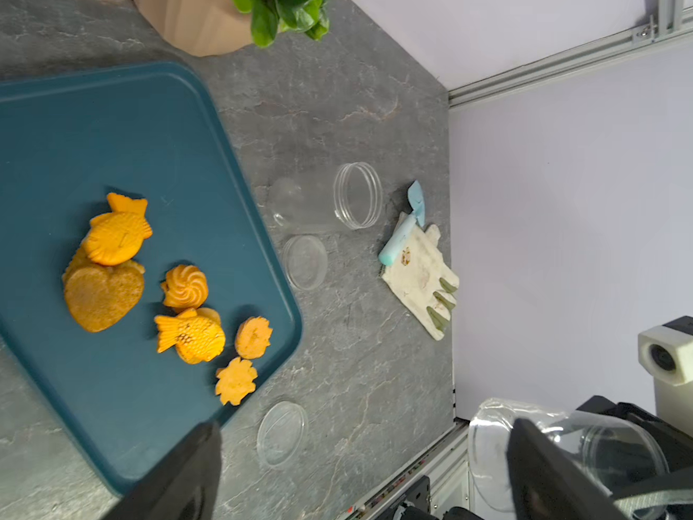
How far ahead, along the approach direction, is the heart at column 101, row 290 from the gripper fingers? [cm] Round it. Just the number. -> 15
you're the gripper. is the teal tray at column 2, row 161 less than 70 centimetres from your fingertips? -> Yes.
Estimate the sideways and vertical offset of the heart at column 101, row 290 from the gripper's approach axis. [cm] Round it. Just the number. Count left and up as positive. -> (18, -6)
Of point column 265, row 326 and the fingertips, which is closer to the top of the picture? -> Point column 265, row 326.
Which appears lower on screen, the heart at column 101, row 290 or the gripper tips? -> The gripper tips.
